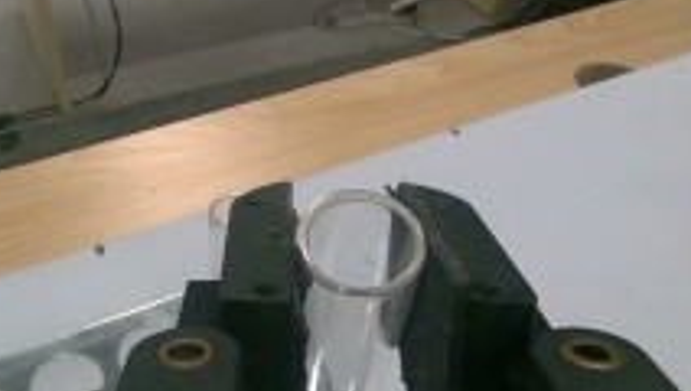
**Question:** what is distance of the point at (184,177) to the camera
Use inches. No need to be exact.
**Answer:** 15 in

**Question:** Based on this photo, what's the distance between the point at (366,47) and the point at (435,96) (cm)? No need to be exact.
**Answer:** 138 cm

